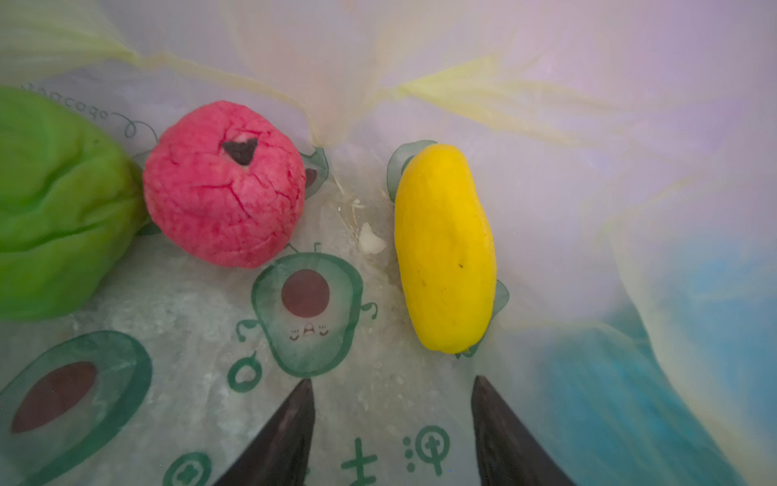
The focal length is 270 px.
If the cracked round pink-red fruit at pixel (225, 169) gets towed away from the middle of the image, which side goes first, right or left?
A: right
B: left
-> B: left
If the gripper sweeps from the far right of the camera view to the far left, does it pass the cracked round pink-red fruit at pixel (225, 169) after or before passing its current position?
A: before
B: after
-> B: after
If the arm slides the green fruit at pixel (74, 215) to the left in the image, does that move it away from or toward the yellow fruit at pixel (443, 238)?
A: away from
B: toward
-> A: away from
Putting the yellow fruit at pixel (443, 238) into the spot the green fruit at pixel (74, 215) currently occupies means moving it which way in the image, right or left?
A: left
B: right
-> A: left
